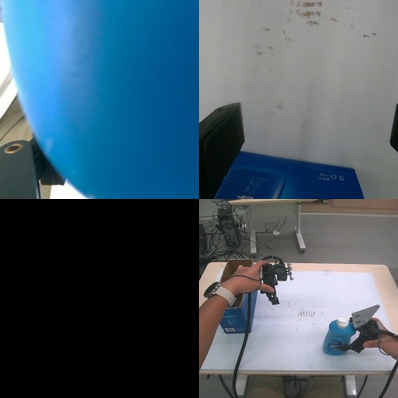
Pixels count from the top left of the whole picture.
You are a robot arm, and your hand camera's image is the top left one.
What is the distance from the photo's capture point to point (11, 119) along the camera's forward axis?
337 mm

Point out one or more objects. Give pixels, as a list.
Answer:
- bottle (154, 99)

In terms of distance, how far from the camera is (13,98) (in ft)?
1.120

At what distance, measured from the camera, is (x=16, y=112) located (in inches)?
13.70

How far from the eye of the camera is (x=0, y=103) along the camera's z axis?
0.324 meters

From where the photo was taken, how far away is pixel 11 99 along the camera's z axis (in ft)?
1.107

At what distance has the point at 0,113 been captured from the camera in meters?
0.320
